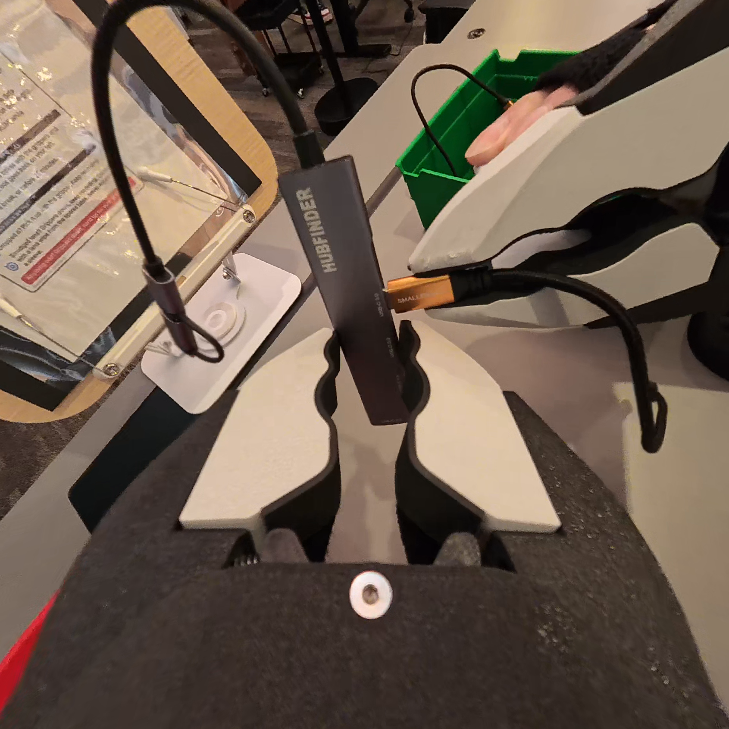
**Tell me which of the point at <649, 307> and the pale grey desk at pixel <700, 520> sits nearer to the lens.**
The point at <649, 307>.

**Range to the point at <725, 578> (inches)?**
About 9.4 inches.

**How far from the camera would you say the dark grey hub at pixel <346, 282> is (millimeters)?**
About 112 millimeters.

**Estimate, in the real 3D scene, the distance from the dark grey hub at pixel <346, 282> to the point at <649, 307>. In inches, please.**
About 4.1 inches.

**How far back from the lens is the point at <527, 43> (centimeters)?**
About 59.9 centimeters.

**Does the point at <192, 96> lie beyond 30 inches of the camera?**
No.

